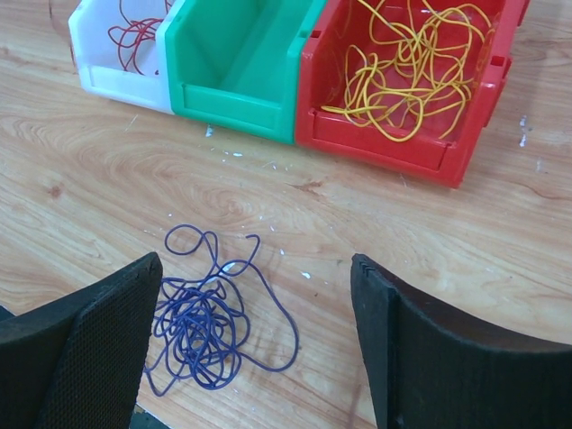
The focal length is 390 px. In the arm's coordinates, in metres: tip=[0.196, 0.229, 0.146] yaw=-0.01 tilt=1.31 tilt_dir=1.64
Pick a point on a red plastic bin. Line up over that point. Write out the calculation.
Red plastic bin: at (433, 158)
Going straight down, the gripper lands at: (320, 321)
Offset right in the picture ≈ 0.085 m
Offset up in the picture ≈ 0.092 m
Picture right, in the arm's axes = (cos(yaw), sin(yaw)) = (cos(-0.01), sin(-0.01)) = (1.000, -0.010)
Picture up, in the arm's axes = (-sin(yaw), cos(yaw)) = (0.010, 1.000)
Move = offset right * picture right + offset up * picture up = 0.085 * (1.000, -0.010) + 0.092 * (0.010, 1.000) = (0.086, 0.091) m
Target = tip + move = (0.196, 0.229) + (0.086, 0.091) = (0.282, 0.320) m
Distance to move = sqrt(0.086^2 + 0.091^2) = 0.125 m
Lined up already (within 0.02 m)? 0.125 >= 0.02, so no
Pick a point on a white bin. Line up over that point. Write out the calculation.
White bin: at (136, 89)
Going straight down, the gripper lands at: (320, 321)
Offset right in the picture ≈ -0.153 m
Offset up in the picture ≈ 0.208 m
Picture right, in the arm's axes = (cos(yaw), sin(yaw)) = (cos(-0.01), sin(-0.01)) = (1.000, -0.010)
Picture up, in the arm's axes = (-sin(yaw), cos(yaw)) = (0.010, 1.000)
Move = offset right * picture right + offset up * picture up = -0.153 * (1.000, -0.010) + 0.208 * (0.010, 1.000) = (-0.151, 0.210) m
Target = tip + move = (0.196, 0.229) + (-0.151, 0.210) = (0.045, 0.439) m
Distance to move = sqrt((-0.151)^2 + 0.210^2) = 0.259 m
Lined up already (within 0.02 m)? 0.259 >= 0.02, so no
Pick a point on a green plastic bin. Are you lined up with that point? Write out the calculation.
Green plastic bin: at (234, 40)
Going straight down, the gripper lands at: (320, 321)
Offset right in the picture ≈ -0.065 m
Offset up in the picture ≈ 0.261 m
Picture right, in the arm's axes = (cos(yaw), sin(yaw)) = (cos(-0.01), sin(-0.01)) = (1.000, -0.010)
Picture up, in the arm's axes = (-sin(yaw), cos(yaw)) = (0.010, 1.000)
Move = offset right * picture right + offset up * picture up = -0.065 * (1.000, -0.010) + 0.261 * (0.010, 1.000) = (-0.062, 0.262) m
Target = tip + move = (0.196, 0.229) + (-0.062, 0.262) = (0.134, 0.491) m
Distance to move = sqrt((-0.062)^2 + 0.262^2) = 0.269 m
Lined up (within 0.02 m)? 0.269 >= 0.02, so no
